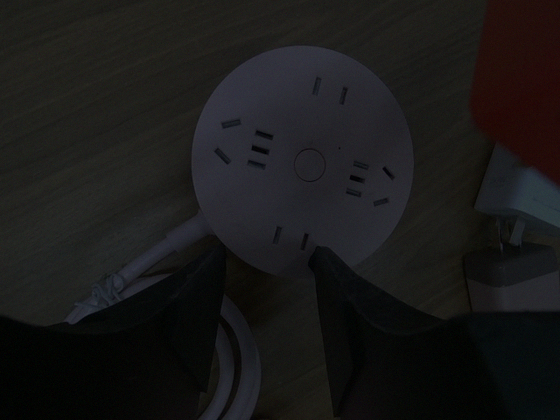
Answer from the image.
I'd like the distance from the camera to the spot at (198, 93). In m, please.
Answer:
0.165 m
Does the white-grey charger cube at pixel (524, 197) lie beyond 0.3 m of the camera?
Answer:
nope
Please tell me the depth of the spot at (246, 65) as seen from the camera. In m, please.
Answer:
0.139 m
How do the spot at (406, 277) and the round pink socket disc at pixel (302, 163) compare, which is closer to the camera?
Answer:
the round pink socket disc at pixel (302, 163)
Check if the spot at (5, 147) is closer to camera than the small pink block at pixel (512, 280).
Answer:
yep
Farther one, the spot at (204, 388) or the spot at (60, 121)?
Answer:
the spot at (60, 121)
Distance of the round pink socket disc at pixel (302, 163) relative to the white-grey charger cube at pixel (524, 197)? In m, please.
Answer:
0.116 m
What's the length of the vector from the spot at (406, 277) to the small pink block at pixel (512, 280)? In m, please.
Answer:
0.052 m
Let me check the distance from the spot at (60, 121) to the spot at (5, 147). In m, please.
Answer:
0.026 m
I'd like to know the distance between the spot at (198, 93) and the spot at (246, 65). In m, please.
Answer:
0.037 m
